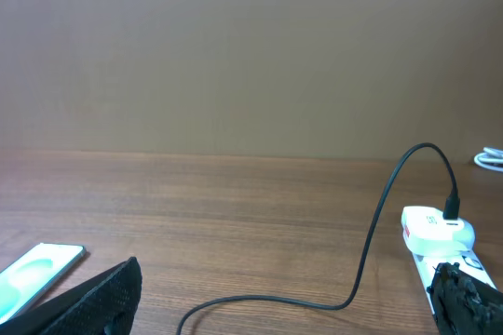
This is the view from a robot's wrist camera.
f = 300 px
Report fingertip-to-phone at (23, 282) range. Around 38.8 cm.
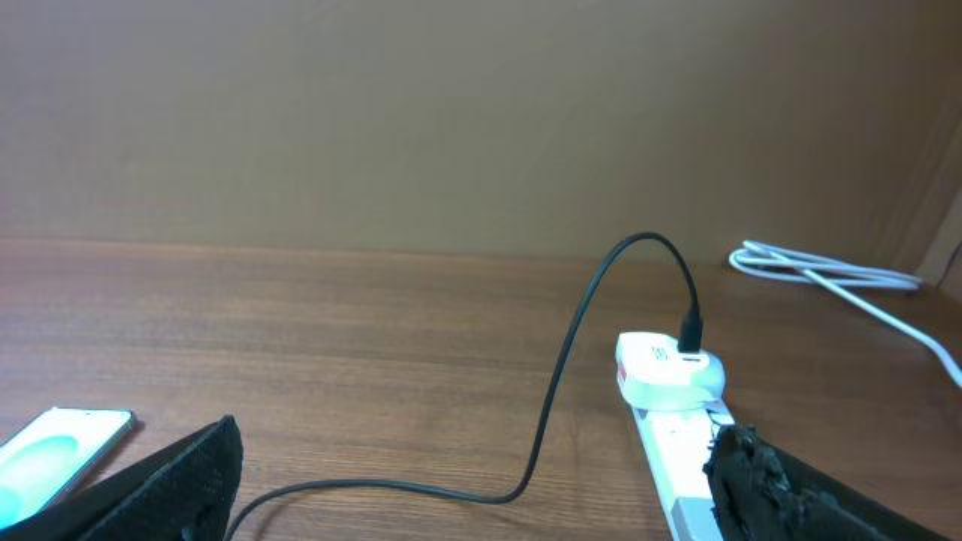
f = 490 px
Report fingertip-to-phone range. Around 36.7 cm.
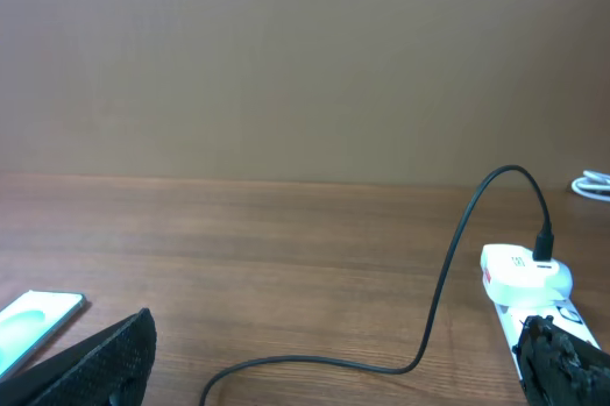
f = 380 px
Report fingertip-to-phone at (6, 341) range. Around 38.7 cm.
